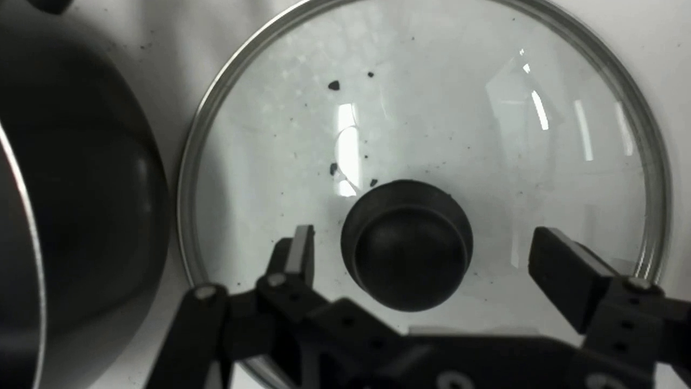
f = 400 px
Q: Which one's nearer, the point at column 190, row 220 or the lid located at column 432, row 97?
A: The lid located at column 432, row 97
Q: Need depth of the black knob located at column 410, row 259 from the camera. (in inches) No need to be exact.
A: 6 in
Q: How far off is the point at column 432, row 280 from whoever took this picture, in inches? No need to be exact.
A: 6 in
